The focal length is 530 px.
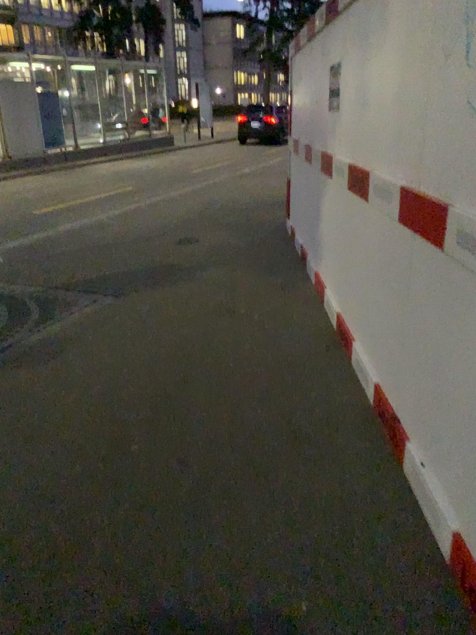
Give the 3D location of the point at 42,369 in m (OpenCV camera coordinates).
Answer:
(-1.19, 0.36, 3.22)

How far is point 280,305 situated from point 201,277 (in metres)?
0.99

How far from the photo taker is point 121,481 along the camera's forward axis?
2203mm

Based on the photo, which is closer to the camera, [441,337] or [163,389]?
[441,337]

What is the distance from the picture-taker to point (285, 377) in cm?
301

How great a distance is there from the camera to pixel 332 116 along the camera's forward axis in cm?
359

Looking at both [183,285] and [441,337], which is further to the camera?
[183,285]

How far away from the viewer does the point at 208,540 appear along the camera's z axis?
6.17ft

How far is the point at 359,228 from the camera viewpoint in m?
2.94

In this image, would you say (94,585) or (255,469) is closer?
(94,585)

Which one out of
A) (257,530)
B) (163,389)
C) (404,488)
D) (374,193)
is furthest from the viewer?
(163,389)

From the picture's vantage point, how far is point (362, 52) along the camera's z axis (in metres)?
2.74

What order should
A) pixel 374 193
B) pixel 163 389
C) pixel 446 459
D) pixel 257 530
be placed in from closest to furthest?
pixel 446 459 → pixel 257 530 → pixel 374 193 → pixel 163 389

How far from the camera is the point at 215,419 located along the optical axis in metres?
2.62

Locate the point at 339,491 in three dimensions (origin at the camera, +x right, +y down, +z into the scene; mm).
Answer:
(409, 718, 2092)

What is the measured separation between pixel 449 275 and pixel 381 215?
798 mm

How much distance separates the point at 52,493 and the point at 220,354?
141cm

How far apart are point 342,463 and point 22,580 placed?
4.23 feet

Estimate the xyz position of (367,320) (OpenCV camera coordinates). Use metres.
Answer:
(0.71, 0.05, 2.87)

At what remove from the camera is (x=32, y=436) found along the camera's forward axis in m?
2.54

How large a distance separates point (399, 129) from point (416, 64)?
10.8 inches

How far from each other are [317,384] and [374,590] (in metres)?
1.34

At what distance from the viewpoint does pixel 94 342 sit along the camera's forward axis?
3557 mm
